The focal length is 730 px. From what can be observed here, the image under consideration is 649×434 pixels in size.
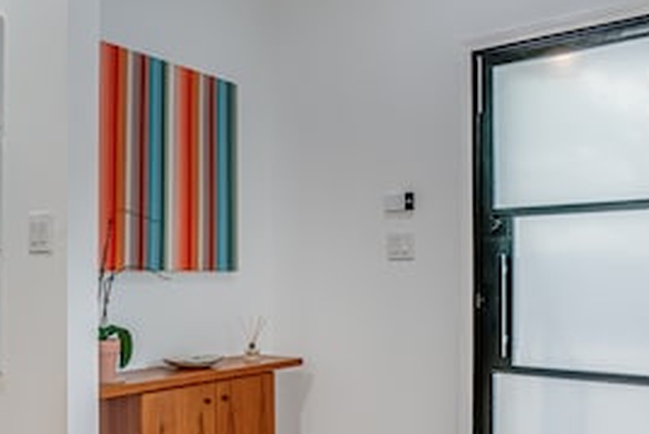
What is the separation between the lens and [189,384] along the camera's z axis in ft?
9.39

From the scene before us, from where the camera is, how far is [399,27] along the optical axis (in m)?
3.57

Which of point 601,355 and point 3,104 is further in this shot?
point 601,355

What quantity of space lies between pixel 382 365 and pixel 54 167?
1.89 meters

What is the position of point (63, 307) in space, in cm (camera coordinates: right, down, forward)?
(-82, 29, 218)

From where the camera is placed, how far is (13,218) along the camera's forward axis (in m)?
2.38

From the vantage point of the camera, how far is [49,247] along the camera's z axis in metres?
2.24

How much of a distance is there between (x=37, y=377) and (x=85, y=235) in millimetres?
503

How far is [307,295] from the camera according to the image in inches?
148

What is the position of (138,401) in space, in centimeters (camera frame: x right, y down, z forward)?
(-72, 71, 266)

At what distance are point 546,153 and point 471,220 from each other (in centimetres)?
40

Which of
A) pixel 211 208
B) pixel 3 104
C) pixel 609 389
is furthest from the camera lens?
pixel 211 208

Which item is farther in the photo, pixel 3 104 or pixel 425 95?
pixel 425 95

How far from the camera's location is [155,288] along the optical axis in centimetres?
330

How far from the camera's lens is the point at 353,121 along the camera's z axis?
3.67m

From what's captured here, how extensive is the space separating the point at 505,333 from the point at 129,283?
5.40 ft

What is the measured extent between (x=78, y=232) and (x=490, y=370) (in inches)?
74.1

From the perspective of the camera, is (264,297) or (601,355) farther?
(264,297)

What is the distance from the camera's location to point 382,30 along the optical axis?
3.62 metres

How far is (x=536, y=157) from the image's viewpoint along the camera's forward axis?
3200 mm

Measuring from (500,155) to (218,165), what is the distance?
1.32 m

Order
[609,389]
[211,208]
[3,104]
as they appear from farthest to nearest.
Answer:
[211,208] → [609,389] → [3,104]

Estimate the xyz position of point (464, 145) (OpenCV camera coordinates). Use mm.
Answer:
(582, -296, 3314)
